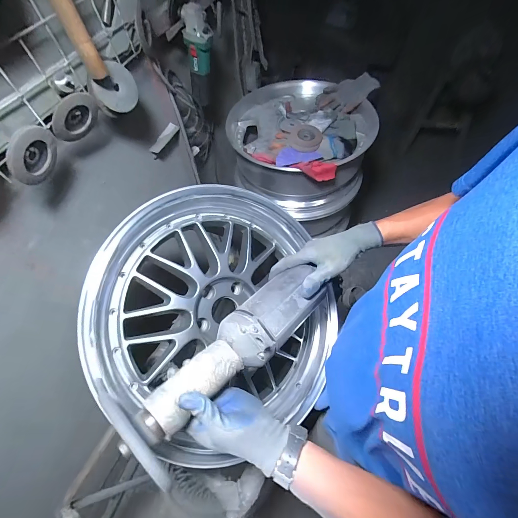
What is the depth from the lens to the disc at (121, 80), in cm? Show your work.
Edge pixels: (113, 60), (113, 114)
Real size across the view ≈ 11.0 cm
Size in the image = 114 - 60 = 54 px
Focal length ≈ 280 px
Distance from the camera = focal length · real size / size in the image = 280 · 11.0 / 54 = 57.0 cm
